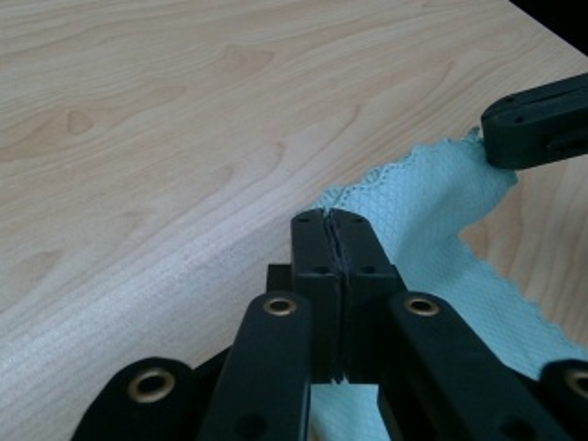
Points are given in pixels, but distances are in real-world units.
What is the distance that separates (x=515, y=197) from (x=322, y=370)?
0.210 meters

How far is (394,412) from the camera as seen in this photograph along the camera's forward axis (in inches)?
2.83

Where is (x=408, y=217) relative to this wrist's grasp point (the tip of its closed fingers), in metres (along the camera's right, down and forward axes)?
(0.035, -0.009, 0.035)

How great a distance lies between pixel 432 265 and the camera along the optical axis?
0.616 feet

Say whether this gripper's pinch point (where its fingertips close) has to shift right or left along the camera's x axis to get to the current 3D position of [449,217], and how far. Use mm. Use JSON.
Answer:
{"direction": "right", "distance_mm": 58}

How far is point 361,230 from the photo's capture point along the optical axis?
0.098m

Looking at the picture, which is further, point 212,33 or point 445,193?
point 212,33

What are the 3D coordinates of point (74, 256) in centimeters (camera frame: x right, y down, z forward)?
(-8.5, 1.4, 15.2)

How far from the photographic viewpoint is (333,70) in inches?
10.23

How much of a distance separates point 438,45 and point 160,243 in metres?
0.270

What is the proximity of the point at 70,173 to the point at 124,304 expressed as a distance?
2.57 inches

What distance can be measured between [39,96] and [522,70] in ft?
1.138

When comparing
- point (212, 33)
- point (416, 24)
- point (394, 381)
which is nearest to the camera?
point (394, 381)

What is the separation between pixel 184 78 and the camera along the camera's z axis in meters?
0.220

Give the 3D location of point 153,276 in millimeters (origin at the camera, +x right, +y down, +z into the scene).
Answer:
(-55, 22, 156)

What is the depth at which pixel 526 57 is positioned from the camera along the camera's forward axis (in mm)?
344

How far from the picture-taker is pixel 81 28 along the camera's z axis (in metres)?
0.219

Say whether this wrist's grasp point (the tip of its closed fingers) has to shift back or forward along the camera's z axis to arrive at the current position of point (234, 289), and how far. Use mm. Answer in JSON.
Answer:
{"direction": "forward", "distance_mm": 48}

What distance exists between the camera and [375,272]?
0.080 metres

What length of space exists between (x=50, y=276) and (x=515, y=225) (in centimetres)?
23.1

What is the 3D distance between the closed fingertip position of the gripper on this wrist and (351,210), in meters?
0.025

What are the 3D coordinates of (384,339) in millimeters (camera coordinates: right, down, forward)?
(17, 22, 74)

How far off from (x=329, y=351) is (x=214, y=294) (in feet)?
0.294

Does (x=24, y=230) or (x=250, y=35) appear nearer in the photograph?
(x=24, y=230)

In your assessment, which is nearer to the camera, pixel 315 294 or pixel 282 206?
pixel 315 294

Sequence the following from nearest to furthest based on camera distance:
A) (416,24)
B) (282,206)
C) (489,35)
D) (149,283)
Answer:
(149,283) → (282,206) → (416,24) → (489,35)

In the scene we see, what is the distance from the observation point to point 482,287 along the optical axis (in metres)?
0.196
